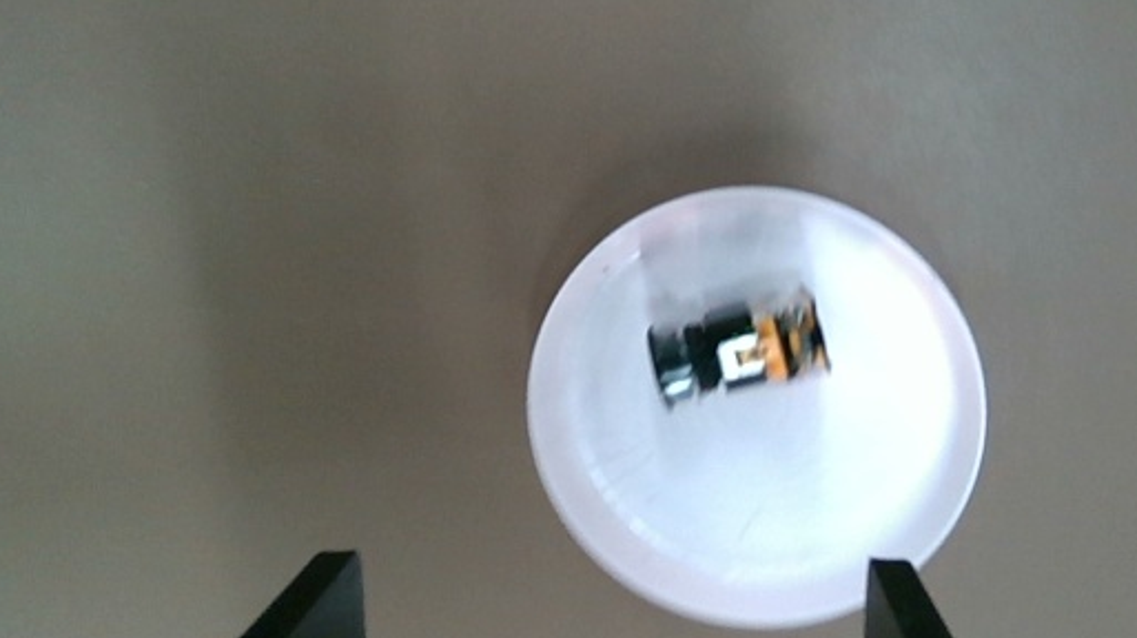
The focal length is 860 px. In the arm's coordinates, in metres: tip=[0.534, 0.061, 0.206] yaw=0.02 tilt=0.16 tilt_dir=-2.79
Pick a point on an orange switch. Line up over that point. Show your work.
Orange switch: pixel (736, 351)
Spot straight below the gripper: (711, 354)
Gap right in the picture ≈ 0.010 m
Gap up in the picture ≈ 0.002 m
Picture right, in the arm's axes = (cos(yaw), sin(yaw)) = (cos(0.02), sin(0.02)) = (1.000, 0.020)
Picture up, in the arm's axes = (-sin(yaw), cos(yaw)) = (-0.020, 1.000)
Move = gap right · picture right + gap up · picture up = 0.010 · (1.000, 0.020) + 0.002 · (-0.020, 1.000) = (0.010, 0.002) m
Goal = tip + move = (0.534, 0.061) + (0.010, 0.002) = (0.544, 0.063) m
Distance to move = √(0.010² + 0.002²) = 0.010 m
Lined up already (within 0.02 m)? 0.010 < 0.02, so yes
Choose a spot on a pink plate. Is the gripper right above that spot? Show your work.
Pink plate: pixel (630, 486)
Spot straight below the gripper: (711, 354)
Gap right in the picture ≈ -0.038 m
Gap up in the picture ≈ -0.069 m
Picture right, in the arm's axes = (cos(yaw), sin(yaw)) = (cos(0.02), sin(0.02)) = (1.000, 0.020)
Picture up, in the arm's axes = (-sin(yaw), cos(yaw)) = (-0.020, 1.000)
Move = gap right · picture right + gap up · picture up = -0.038 · (1.000, 0.020) + (-0.069) · (-0.020, 1.000) = (-0.037, -0.070) m
Goal = tip + move = (0.534, 0.061) + (-0.037, -0.070) = (0.497, -0.009) m
Distance to move = √((-0.037)² + (-0.070)²) = 0.079 m
Lined up (within 0.02 m)? 0.079 ≥ 0.02, so no
